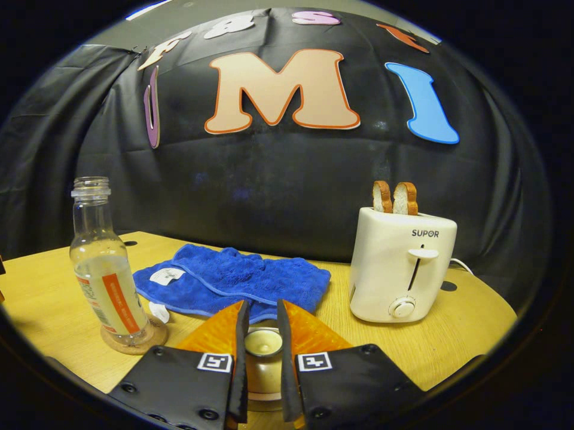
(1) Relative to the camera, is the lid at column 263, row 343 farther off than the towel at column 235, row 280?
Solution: no
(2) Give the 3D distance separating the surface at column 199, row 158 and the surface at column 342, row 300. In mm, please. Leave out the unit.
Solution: 516
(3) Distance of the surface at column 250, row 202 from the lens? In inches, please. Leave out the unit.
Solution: 19
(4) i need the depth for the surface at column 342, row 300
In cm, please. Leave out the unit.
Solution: 30
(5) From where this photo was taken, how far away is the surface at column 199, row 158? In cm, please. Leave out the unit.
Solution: 47
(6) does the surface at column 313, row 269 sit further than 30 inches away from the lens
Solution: no
